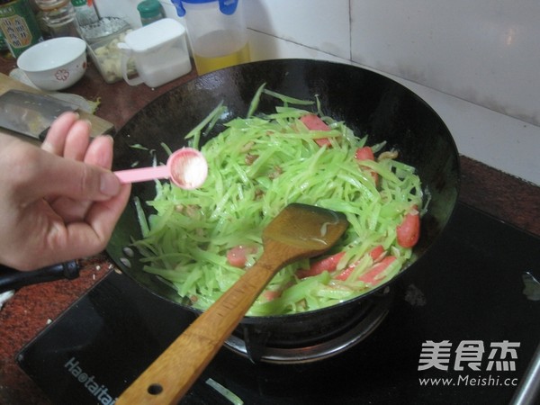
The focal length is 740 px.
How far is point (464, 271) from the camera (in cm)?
73.2
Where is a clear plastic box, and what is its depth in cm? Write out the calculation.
Position in the image: (107, 47)
Endpoints: (102, 19), (114, 82)
Size in the image = √((114 - 102)² + (82 - 19)²) = 64 px
Real size ≈ 9.0 cm
Depth = focal length · real size / size in the image = 740 · 9.0 / 64 = 104.1 cm
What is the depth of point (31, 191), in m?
0.579
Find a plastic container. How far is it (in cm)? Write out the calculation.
Position in the image: (156, 53)
Endpoints: (123, 76), (184, 32)
Size in the image = √((184 - 123)² + (76 - 32)²) = 75 px
Real size ≈ 9.8 cm
Depth = focal length · real size / size in the image = 740 · 9.8 / 75 = 96.7 cm
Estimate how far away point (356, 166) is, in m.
0.775
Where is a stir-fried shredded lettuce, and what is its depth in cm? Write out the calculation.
Position in the image: (261, 194)
Endpoints: (134, 243), (420, 186)
Size in the image = √((420 - 134)² + (243 - 186)²) = 292 px
Real size ≈ 30.1 cm
Depth = focal length · real size / size in the image = 740 · 30.1 / 292 = 76.3 cm
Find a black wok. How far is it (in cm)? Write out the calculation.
Position in the image: (339, 103)
Endpoints: (115, 167), (453, 140)
Size in the image = √((453 - 115)² + (167 - 140)²) = 339 px
Real size ≈ 35.6 cm
Depth = focal length · real size / size in the image = 740 · 35.6 / 339 = 77.7 cm
